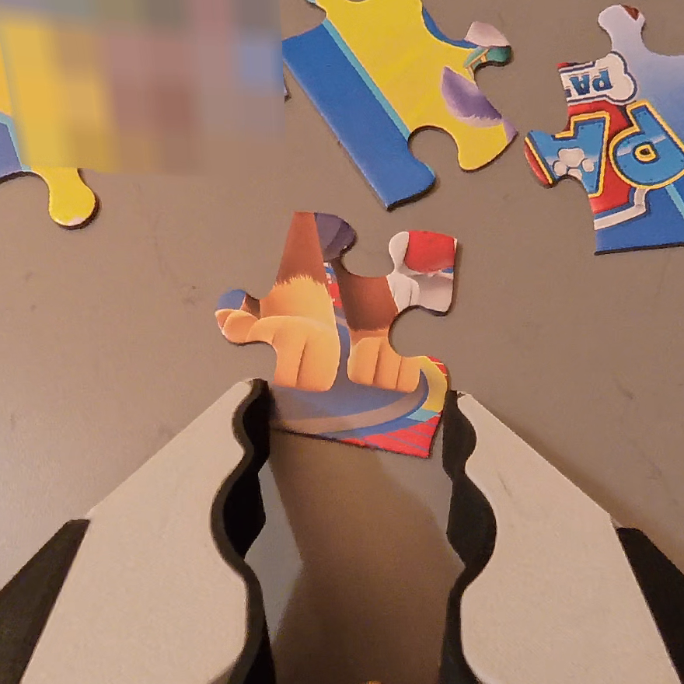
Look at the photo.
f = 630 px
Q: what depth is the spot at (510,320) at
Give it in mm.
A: 163 millimetres.
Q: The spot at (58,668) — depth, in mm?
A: It's 67 millimetres away.
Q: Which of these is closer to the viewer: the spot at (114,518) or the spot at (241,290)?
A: That would be the spot at (114,518).
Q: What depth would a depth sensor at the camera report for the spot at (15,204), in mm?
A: Maybe 175 millimetres.
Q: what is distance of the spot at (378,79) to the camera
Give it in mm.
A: Depth: 189 millimetres.
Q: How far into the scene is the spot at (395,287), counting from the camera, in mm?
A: About 165 millimetres from the camera.
